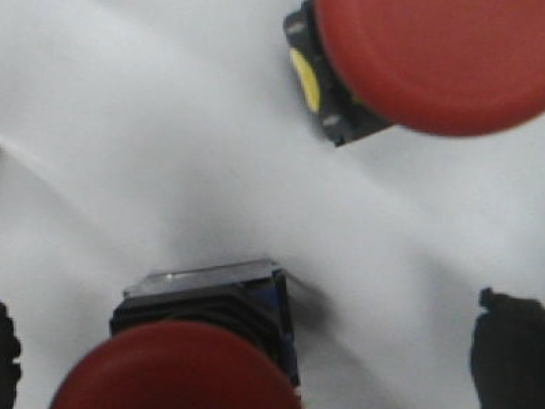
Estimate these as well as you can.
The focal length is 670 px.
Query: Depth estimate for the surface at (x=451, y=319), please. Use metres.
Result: 0.165 meters
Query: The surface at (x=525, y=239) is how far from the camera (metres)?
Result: 0.164 meters
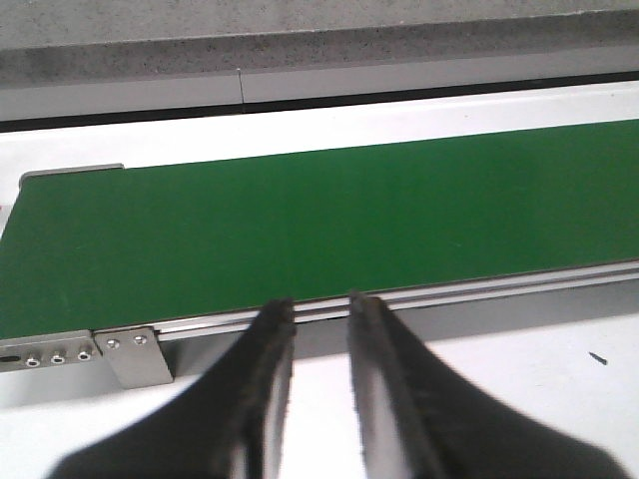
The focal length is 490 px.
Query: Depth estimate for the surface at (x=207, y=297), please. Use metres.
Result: 0.308 meters
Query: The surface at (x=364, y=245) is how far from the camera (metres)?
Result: 0.337 meters
